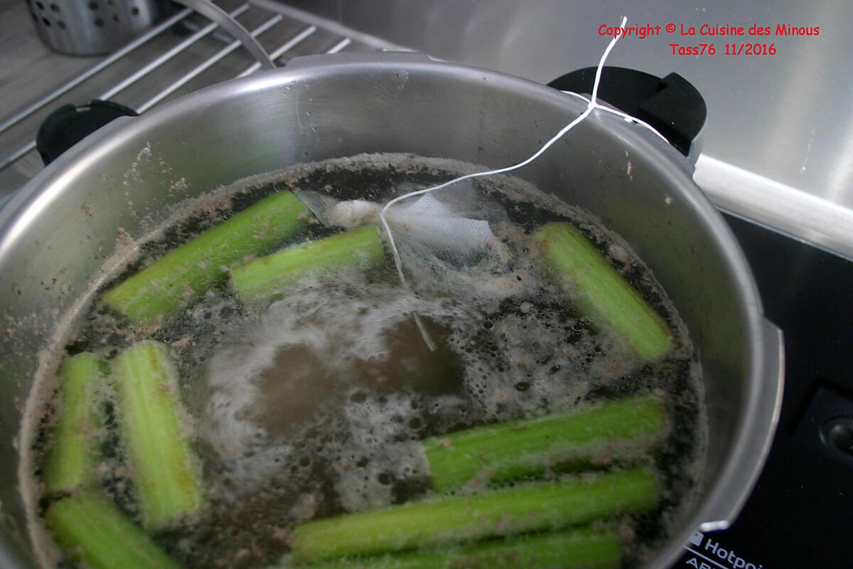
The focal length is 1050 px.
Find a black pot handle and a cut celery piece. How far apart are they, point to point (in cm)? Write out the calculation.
Black pot handle: at (647, 101), depth ≈ 41.5 cm
Cut celery piece: at (545, 444), depth ≈ 38.5 cm
Difference across the image ≈ 13.8 cm
Depth difference = 41.5 - 38.5 = 3.0 cm
Total distance = √(difference across the image² + depth difference²) = √(13.8² + 3.0²) = 14.1 cm
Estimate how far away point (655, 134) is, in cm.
39.9
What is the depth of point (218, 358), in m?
0.41
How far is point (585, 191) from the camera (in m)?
0.44
